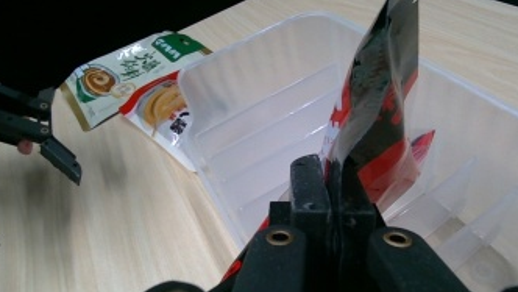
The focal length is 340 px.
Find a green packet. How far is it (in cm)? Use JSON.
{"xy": [102, 83], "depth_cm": 42.3}
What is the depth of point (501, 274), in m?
0.197
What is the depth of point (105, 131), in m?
0.377
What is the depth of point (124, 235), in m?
0.275
